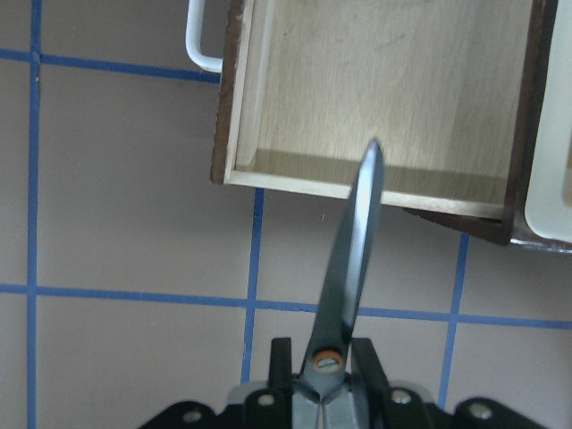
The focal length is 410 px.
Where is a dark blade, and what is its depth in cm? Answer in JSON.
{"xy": [323, 371], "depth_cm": 14.6}
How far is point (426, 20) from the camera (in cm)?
32.2
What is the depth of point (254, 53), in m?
0.287
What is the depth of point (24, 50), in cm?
42.1
